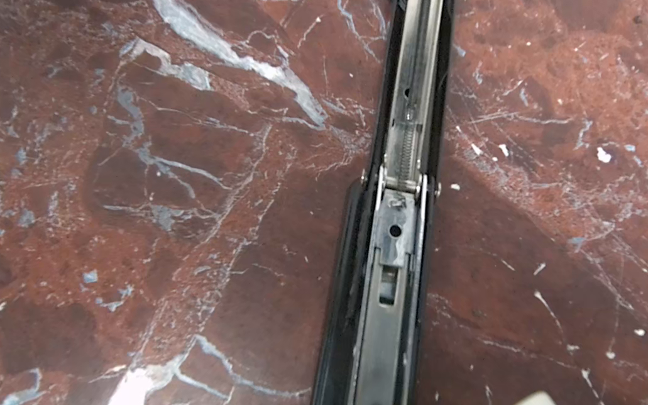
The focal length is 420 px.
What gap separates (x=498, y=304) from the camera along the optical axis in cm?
14.9

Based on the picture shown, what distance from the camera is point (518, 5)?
0.180m

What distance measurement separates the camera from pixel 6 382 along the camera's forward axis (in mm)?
148

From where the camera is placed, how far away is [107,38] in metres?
0.178

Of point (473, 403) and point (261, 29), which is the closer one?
point (473, 403)

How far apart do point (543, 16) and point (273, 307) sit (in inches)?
6.40

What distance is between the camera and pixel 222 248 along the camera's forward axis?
15.6cm

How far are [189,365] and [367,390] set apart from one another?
2.49 inches

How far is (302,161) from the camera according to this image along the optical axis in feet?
0.538

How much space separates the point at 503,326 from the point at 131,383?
0.127 m

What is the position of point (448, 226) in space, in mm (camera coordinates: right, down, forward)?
(48, 8, 157)

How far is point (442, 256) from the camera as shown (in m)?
0.154

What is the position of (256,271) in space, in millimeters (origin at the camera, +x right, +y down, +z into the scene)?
(-23, 23, 154)

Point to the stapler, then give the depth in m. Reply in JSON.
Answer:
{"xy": [424, 22], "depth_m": 0.147}

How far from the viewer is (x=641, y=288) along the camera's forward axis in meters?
0.149

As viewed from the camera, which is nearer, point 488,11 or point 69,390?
point 69,390

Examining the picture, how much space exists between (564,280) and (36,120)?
0.203m
